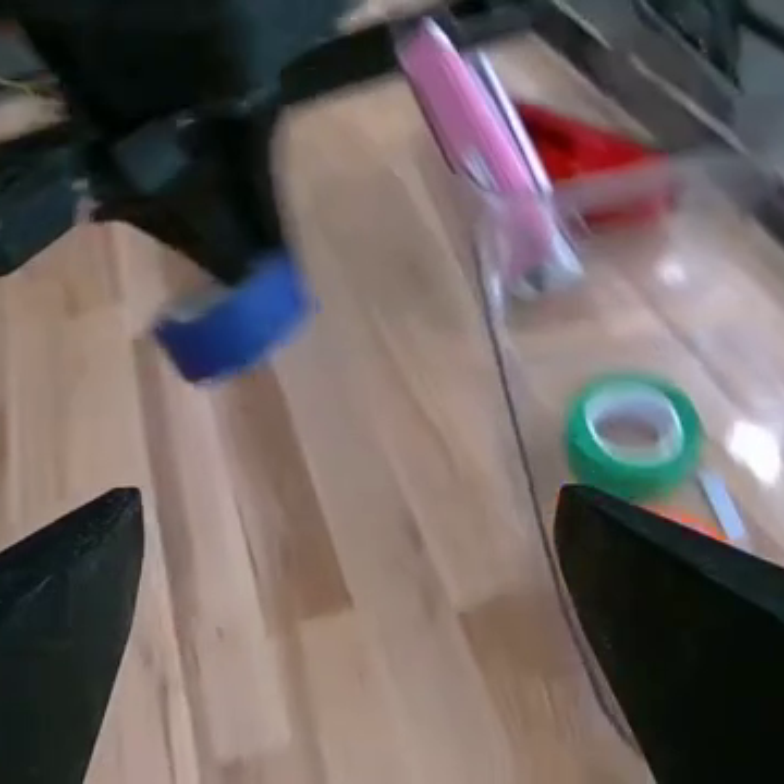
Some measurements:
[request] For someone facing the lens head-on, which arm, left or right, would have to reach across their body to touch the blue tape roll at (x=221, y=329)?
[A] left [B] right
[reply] [A] left
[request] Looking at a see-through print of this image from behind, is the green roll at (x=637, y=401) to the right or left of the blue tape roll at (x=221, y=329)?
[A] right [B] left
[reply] [B] left
